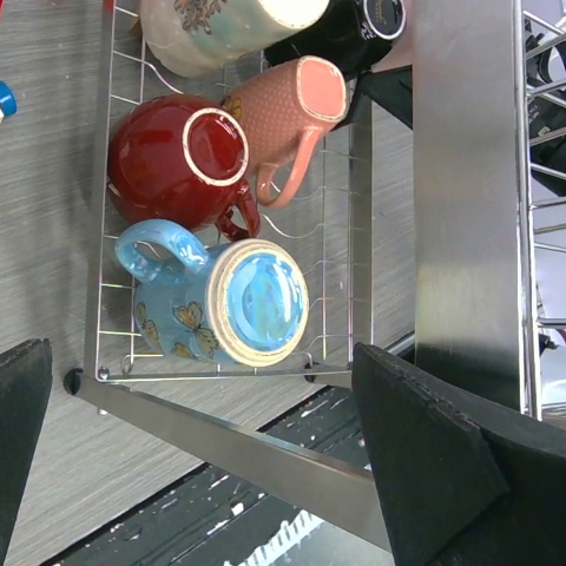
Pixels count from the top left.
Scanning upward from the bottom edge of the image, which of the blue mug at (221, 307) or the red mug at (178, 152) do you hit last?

the red mug

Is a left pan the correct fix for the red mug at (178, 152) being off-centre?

yes

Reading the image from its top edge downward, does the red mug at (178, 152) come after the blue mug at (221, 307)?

no

